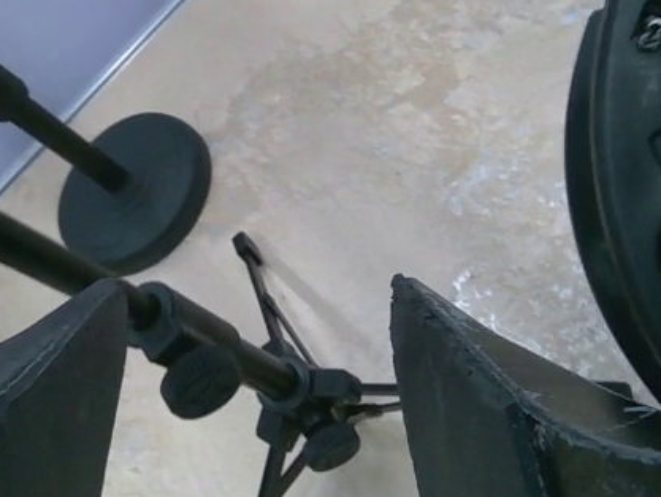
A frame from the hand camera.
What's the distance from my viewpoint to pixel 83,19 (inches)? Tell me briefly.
Close to 20.2 inches.
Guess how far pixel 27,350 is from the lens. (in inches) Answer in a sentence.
It's roughly 3.9 inches from the lens.
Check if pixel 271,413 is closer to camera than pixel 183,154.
Yep
